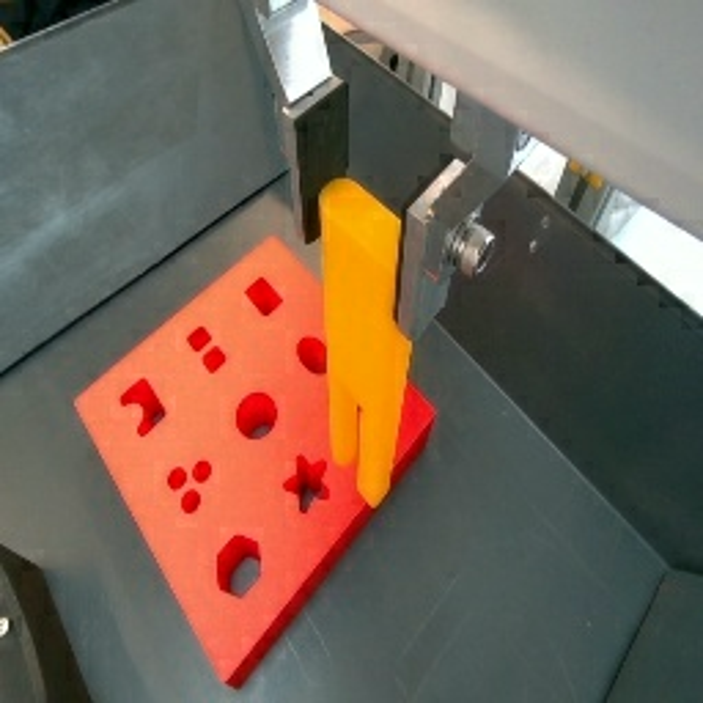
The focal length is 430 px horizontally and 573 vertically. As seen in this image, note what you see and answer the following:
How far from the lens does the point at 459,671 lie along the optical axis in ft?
1.103

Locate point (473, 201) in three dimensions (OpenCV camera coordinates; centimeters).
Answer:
(3.3, -2.8, 10.7)

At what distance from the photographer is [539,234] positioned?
0.371 meters

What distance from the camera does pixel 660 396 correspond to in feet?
1.113

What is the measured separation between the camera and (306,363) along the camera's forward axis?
428 mm

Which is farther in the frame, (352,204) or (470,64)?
(352,204)

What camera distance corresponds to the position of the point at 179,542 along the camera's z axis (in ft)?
1.068

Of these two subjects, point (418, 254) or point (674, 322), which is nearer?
point (418, 254)

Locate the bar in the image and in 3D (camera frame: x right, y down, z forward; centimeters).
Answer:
(366, 361), at (0.9, 0.3, 17.0)

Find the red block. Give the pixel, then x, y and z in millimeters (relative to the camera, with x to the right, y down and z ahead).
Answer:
(207, 443), at (-115, 58, 361)

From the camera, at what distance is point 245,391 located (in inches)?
15.08

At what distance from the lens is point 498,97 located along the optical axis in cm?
7.2

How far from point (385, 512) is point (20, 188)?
44.7cm

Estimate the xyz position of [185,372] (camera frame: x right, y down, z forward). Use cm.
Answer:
(-14.4, 1.4, 39.0)

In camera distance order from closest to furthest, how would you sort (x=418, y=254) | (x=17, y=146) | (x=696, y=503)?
(x=418, y=254), (x=696, y=503), (x=17, y=146)

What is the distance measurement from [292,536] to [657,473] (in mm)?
307

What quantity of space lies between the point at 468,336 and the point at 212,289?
0.881ft

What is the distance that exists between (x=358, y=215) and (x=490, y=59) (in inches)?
2.93

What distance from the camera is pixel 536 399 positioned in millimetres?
420
